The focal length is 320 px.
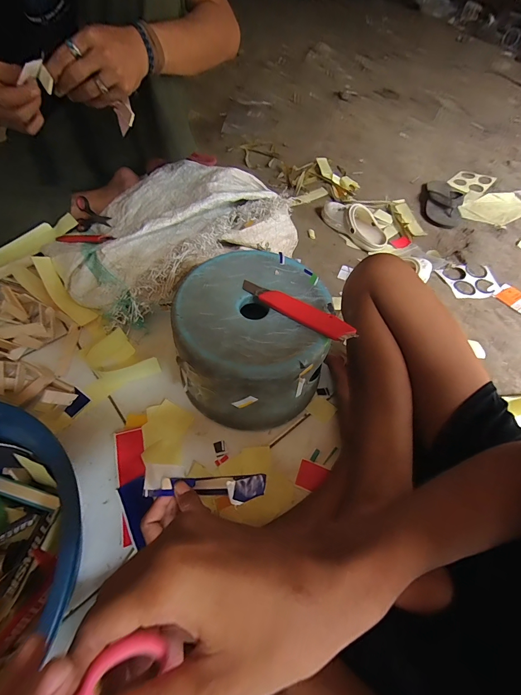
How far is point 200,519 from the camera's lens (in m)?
0.18

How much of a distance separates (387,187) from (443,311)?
34.31 inches

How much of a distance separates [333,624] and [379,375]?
1.237 ft

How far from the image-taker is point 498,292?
2.726ft

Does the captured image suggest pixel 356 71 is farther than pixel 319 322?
Yes

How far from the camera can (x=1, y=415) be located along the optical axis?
380 mm

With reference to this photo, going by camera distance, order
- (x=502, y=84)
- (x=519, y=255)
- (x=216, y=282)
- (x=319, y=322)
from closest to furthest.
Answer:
(x=319, y=322), (x=216, y=282), (x=519, y=255), (x=502, y=84)

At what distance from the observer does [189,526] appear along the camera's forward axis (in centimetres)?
16.8

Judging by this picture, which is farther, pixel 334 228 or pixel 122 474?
pixel 334 228

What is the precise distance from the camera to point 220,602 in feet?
0.47

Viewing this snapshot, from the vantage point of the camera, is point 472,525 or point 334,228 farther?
point 334,228

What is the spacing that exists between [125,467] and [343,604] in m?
0.40

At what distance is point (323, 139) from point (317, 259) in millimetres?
818

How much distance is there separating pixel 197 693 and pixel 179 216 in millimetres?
616

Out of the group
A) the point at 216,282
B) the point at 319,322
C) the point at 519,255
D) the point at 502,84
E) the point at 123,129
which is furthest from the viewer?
the point at 502,84

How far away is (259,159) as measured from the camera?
1.25 meters

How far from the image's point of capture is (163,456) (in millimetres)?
481

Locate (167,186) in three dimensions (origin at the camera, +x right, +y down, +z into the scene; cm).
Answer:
(-19.9, -34.5, 67.5)

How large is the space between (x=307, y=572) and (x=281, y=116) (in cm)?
170.9

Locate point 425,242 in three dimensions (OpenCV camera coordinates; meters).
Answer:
(0.513, -0.325, 0.980)

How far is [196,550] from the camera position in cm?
15.1

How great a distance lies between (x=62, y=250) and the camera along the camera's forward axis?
2.028 ft

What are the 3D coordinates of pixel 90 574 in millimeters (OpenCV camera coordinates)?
(-220, 293, 408)
